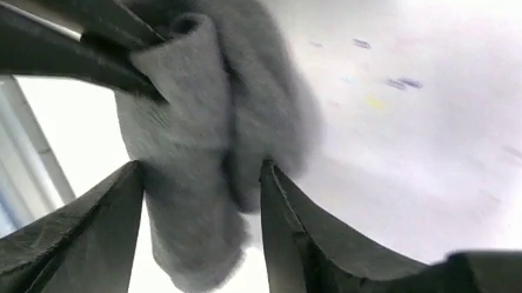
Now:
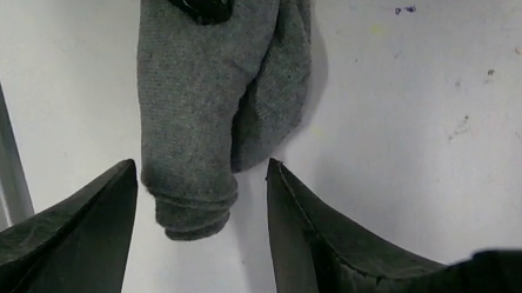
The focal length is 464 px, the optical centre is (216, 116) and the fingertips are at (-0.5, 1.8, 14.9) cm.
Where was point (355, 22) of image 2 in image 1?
[355, 97]
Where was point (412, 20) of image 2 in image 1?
[418, 96]
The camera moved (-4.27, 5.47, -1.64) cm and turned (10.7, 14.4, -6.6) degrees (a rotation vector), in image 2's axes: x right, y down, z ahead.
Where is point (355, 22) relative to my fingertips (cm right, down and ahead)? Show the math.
In image 1: (355, 97)
Lens distortion: small
Without the rotation = (355, 97) rotated by (-10.7, -14.4, 6.6) degrees = (232, 192)
Disparity in y = 192 - 22 = 170 px
Pixels from centre = 192 - 116 = 76 px
Depth = (focal length * move down - pixels from centre * move ahead) / disparity = (464 * 5.47 - 76 * (-1.64)) / 170 = (2538.08 - (-124.64)) / 170 = 2662.72 / 170 = 15.7 cm
Right of the camera = (x - centre x) * depth / focal length = (355 - 216) * 15.7 / 464 = 4.7 cm
Down from the camera = (y - centre y) * depth / focal length = (22 - 116) * 15.7 / 464 = -3.2 cm
Offset = (right, down, depth) - fingertips = (4.7, -3.2, 15.7) - (-0.5, 1.8, 14.9) = (5.2, -5.0, 0.8) cm
Would closing now pinch that exact spot? no
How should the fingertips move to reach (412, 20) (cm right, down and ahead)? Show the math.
In image 1: (418, 96)
Lens distortion: small
Without the rotation = (418, 96) rotated by (-10.7, -14.4, 6.6) degrees = (288, 197)
Disparity in y = 197 - 20 = 177 px
Pixels from centre = 197 - 116 = 81 px
Depth = (focal length * move down - pixels from centre * move ahead) / disparity = (464 * 5.47 - 81 * (-1.64)) / 177 = (2538.08 - (-132.84)) / 177 = 2670.92 / 177 = 15.1 cm
Right of the camera = (x - centre x) * depth / focal length = (412 - 216) * 15.1 / 464 = 6.4 cm
Down from the camera = (y - centre y) * depth / focal length = (20 - 116) * 15.1 / 464 = -3.1 cm
Offset = (right, down, depth) - fingertips = (6.4, -3.1, 15.1) - (-0.5, 1.8, 14.9) = (6.9, -4.9, 0.2) cm
Would closing now pinch that exact spot? no
